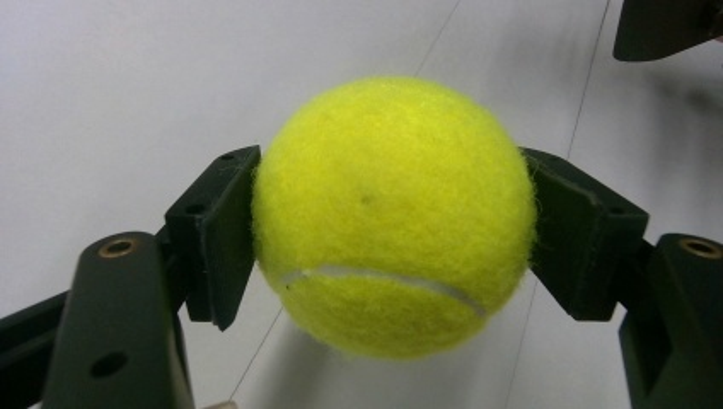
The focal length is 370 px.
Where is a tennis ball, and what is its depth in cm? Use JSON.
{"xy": [393, 208], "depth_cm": 5.8}
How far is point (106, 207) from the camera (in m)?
0.16
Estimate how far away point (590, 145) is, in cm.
20.3
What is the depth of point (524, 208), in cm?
6.9
